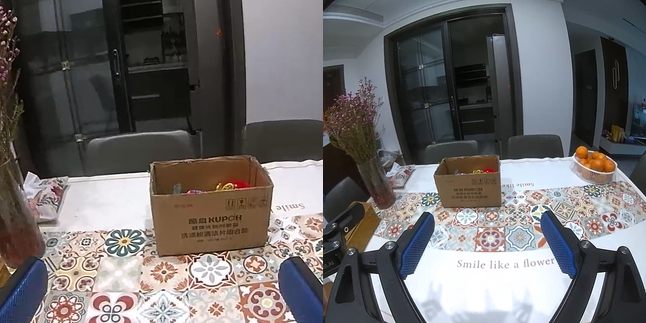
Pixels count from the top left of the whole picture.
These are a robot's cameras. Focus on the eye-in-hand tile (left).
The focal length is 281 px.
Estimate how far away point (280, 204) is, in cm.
69.2
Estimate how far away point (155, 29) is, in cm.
337.5
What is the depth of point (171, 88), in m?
3.418
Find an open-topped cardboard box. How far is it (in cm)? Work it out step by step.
Pixel: (212, 216)
Edges: (151, 210), (271, 201)
Span in the image = √((271 - 151)² + (210 - 201)²) = 120 px
Physical span ≈ 22.8 cm
Distance = focal length · physical span / span in the image = 281 · 22.8 / 120 = 53.4 cm
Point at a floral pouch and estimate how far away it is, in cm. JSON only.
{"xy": [50, 198], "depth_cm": 73.6}
